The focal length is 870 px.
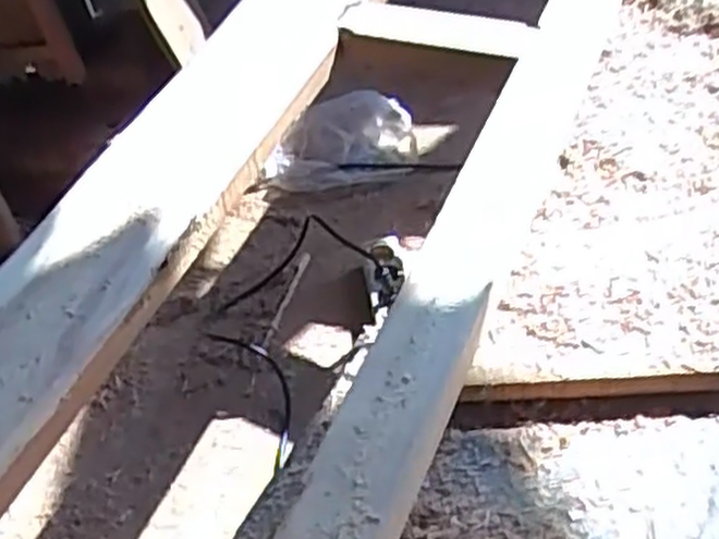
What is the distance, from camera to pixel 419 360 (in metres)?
0.492

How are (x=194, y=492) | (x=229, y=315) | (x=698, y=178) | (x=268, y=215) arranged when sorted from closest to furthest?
(x=698, y=178), (x=194, y=492), (x=229, y=315), (x=268, y=215)

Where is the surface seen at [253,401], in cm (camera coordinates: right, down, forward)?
(-14.7, 18.2, 119.5)

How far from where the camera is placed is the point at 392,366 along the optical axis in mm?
492

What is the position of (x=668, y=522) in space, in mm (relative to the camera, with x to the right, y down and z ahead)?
(171, 140, 487)

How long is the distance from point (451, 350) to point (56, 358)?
0.235m

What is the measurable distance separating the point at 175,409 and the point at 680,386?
2.698 feet

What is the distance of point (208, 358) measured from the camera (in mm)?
1243

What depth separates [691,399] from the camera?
0.529m

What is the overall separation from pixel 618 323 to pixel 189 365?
0.814 meters

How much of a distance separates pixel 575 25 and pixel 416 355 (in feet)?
1.324

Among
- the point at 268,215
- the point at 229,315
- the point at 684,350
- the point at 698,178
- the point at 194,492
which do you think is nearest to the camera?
the point at 684,350

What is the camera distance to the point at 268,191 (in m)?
1.498

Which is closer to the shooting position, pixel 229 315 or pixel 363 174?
pixel 229 315

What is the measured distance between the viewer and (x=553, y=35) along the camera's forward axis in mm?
740

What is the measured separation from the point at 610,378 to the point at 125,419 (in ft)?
2.737

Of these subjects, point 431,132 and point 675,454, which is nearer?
point 675,454

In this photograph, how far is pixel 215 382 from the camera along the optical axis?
48.02 inches

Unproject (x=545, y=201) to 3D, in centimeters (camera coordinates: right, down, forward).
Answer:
(13.7, -5.0, 64.4)

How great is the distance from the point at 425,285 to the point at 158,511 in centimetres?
67.5

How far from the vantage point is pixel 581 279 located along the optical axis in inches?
22.97

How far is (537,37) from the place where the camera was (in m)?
0.730

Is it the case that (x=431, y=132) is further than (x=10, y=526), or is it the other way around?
(x=431, y=132)
